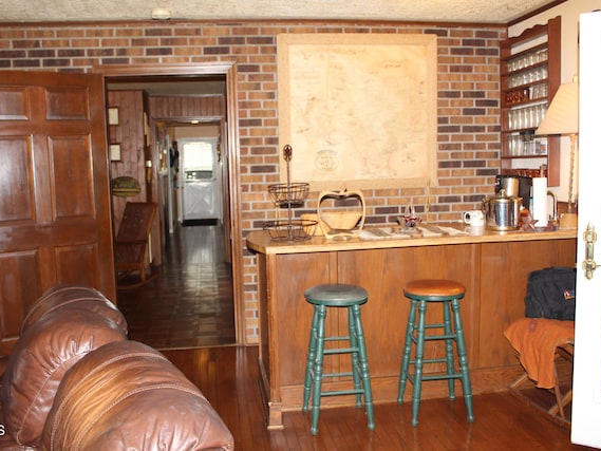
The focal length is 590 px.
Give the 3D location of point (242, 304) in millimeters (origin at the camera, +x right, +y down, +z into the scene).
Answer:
(-463, 631, 4694)

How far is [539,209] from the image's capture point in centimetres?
365

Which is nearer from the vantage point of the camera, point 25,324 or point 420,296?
point 25,324

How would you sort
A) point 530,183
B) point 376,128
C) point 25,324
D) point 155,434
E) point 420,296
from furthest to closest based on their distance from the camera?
1. point 376,128
2. point 530,183
3. point 420,296
4. point 25,324
5. point 155,434

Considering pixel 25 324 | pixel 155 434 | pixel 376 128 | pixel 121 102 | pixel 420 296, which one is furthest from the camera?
pixel 121 102

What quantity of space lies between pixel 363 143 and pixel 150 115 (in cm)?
532

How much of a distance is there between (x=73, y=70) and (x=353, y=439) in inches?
131

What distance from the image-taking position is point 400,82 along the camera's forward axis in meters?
4.70

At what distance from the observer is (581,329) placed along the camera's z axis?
2.91m

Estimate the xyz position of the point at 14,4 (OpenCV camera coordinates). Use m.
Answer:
(-1.91, -1.47, 3.89)

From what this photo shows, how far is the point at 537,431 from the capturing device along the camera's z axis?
308 cm

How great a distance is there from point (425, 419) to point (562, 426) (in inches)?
27.7

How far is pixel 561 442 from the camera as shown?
117 inches

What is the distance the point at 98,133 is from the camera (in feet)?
14.2

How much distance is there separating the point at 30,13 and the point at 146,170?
13.6ft

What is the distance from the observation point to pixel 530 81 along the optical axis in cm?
452

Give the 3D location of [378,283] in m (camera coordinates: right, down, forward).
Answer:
(0.46, 0.34, 3.48)

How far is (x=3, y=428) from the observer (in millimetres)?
1865

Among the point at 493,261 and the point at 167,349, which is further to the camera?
the point at 167,349

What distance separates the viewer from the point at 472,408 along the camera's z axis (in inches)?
129

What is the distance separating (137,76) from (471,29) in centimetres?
269

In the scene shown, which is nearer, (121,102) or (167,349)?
(167,349)

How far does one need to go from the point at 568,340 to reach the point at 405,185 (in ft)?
6.57
